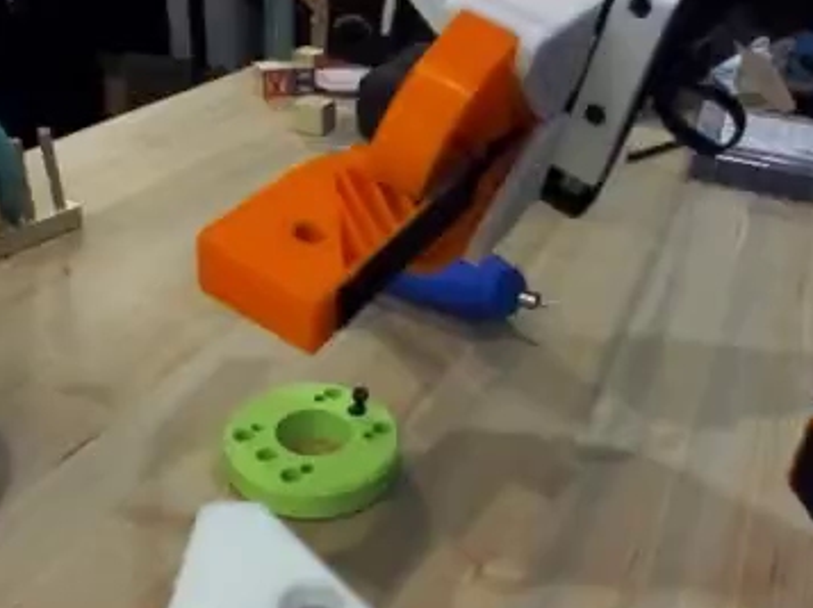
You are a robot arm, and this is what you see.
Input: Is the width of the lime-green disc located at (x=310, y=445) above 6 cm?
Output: Yes.
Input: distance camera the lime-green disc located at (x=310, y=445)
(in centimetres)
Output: 43.2 cm.
